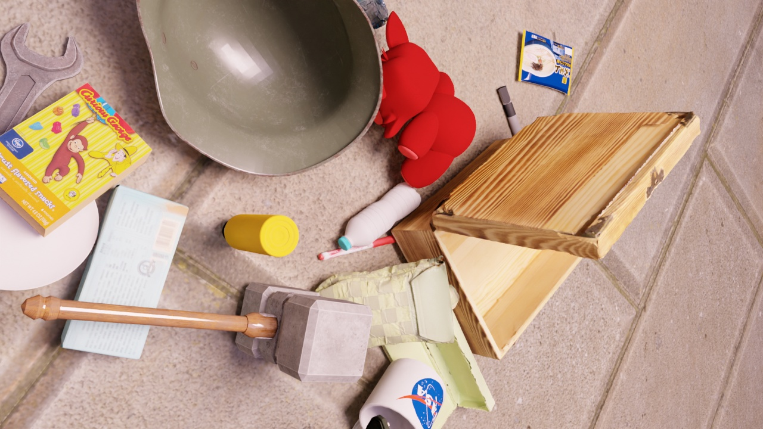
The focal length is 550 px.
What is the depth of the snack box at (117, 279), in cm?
58.1
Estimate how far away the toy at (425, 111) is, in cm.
74.3
